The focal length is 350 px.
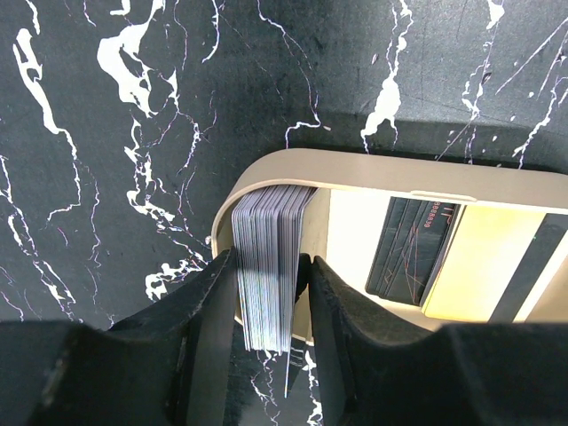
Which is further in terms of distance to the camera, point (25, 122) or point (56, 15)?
point (25, 122)

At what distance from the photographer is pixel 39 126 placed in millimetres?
193

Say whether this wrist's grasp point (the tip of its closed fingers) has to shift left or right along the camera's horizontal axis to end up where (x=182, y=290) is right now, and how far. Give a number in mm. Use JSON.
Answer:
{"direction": "left", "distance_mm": 25}

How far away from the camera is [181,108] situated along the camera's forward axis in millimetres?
175

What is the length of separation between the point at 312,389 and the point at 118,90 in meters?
0.264

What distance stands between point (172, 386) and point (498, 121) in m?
0.168

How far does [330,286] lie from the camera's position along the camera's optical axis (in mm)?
102

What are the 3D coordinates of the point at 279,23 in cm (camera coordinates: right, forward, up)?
(0.1, 14.8, 8.2)

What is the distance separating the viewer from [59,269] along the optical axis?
25.8cm

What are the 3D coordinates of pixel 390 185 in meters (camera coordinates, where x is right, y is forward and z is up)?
(0.045, 0.138, 0.012)

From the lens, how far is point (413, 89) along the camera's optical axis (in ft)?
0.504

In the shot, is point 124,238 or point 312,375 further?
point 312,375

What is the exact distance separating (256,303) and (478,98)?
0.133 meters

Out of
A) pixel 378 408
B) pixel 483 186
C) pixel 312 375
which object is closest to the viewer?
pixel 378 408

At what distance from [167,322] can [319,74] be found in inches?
4.99

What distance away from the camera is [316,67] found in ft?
0.509

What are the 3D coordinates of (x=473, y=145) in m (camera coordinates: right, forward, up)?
(0.092, 0.163, 0.033)

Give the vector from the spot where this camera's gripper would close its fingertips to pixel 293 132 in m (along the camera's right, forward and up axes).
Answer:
(0.010, 0.024, 0.060)

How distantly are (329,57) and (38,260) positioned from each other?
248 mm

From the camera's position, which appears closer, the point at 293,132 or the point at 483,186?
the point at 483,186

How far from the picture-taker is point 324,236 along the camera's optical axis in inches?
7.47

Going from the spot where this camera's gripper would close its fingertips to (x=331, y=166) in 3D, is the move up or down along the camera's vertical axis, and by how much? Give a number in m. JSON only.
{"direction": "up", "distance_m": 0.040}

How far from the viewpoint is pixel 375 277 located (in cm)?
20.8

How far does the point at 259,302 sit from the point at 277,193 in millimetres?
49

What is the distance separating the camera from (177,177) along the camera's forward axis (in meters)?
0.197

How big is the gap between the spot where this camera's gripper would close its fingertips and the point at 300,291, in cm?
2.1

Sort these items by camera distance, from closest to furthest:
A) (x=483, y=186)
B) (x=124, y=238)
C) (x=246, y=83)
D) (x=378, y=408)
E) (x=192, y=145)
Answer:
(x=378, y=408) < (x=483, y=186) < (x=246, y=83) < (x=192, y=145) < (x=124, y=238)
